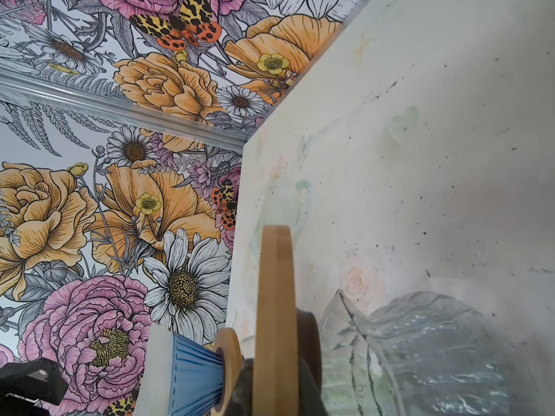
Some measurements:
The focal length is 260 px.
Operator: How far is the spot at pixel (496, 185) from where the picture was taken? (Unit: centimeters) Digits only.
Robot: 17.3
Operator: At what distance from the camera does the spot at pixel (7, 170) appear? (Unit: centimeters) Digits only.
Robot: 62.3
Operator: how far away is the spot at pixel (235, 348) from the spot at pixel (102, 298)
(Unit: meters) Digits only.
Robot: 0.600
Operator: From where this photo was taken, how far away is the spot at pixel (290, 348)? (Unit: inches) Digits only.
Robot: 2.7
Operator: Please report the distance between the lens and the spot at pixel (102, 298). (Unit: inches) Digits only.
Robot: 26.3
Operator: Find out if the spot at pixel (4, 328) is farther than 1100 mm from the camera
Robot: No.
